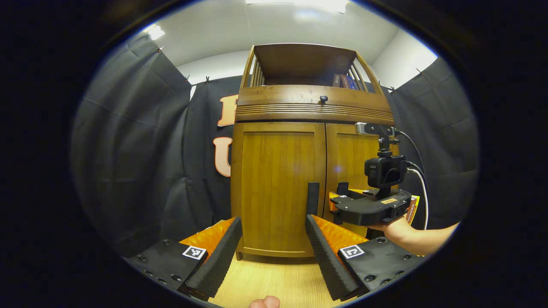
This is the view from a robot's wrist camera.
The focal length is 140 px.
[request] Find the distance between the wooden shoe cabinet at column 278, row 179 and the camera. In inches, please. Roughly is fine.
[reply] Depth: 15 in.
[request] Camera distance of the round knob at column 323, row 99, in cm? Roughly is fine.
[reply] 37 cm from the camera.
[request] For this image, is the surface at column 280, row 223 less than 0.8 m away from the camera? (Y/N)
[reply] Y
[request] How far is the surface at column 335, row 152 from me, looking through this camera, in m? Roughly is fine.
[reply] 0.37 m from the camera.
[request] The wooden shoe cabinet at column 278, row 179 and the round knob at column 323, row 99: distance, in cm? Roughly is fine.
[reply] They're about 31 cm apart.
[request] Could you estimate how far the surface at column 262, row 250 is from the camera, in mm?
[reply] Approximately 384 mm.
